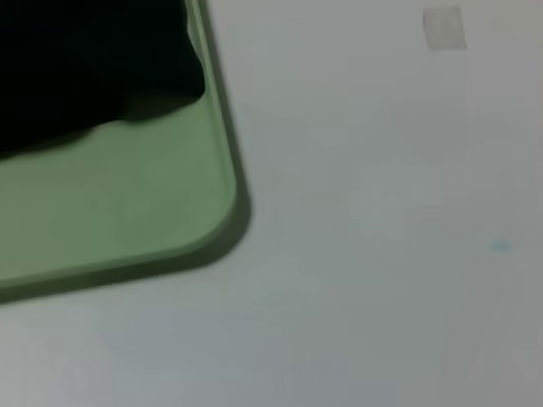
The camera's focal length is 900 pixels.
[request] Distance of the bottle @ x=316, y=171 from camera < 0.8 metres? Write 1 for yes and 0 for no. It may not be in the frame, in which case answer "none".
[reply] none
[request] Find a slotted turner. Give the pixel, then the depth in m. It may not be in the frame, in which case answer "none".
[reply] none
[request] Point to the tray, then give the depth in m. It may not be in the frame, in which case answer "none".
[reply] x=59, y=227, 0.420 metres
